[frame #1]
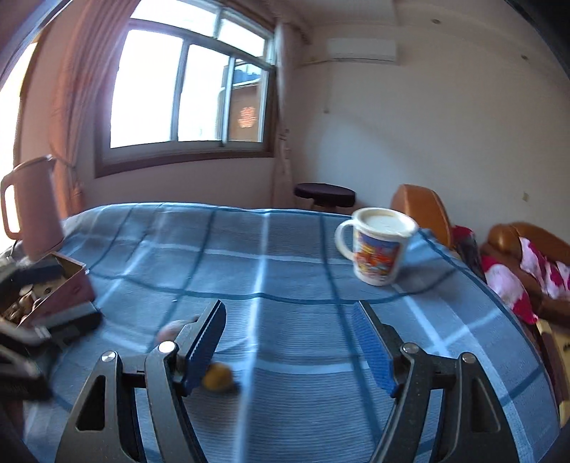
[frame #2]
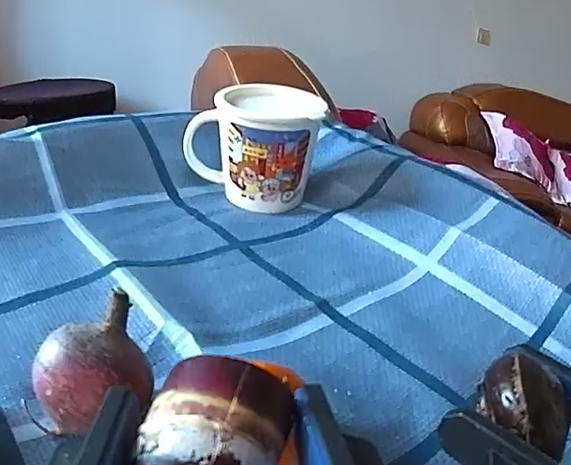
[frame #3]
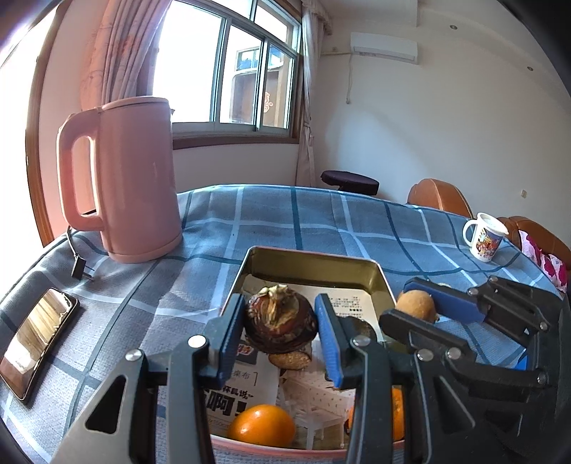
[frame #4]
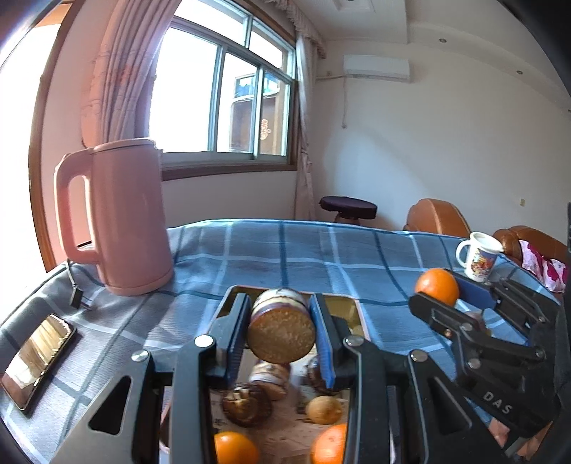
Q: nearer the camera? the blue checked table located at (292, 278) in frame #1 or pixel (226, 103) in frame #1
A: The blue checked table located at (292, 278) in frame #1
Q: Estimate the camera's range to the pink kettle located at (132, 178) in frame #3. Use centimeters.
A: Approximately 22.8 cm
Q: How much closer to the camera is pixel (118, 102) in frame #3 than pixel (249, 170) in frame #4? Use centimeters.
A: 146.1 cm
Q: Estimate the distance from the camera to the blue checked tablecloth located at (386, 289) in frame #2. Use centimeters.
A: Approximately 33.3 cm
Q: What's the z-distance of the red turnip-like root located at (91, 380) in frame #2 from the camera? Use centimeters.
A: Approximately 16.1 cm
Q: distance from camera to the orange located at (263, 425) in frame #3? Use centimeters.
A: Approximately 9.1 cm
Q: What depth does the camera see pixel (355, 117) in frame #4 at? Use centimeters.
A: Approximately 210.4 cm
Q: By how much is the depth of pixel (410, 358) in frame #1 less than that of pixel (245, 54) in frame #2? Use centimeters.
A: 135.8 cm
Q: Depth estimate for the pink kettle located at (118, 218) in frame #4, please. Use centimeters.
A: Approximately 24.2 cm
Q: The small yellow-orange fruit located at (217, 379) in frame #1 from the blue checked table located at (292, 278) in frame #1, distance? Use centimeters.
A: Approximately 19.2 cm
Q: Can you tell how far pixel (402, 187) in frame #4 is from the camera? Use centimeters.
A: Approximately 211.7 cm
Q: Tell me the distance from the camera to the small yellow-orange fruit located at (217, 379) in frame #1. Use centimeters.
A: Approximately 14.0 cm
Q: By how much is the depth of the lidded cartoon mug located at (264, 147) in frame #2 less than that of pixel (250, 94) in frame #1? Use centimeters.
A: 141.7 cm
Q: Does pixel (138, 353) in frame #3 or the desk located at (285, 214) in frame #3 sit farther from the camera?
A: The desk located at (285, 214) in frame #3
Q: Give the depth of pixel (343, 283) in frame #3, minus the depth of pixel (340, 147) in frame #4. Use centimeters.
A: -206.2 cm
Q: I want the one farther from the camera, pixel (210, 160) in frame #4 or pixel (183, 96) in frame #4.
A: Pixel (210, 160) in frame #4
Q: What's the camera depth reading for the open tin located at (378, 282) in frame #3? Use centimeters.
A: Approximately 21.8 cm
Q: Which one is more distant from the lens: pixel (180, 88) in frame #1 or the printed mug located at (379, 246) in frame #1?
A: Pixel (180, 88) in frame #1
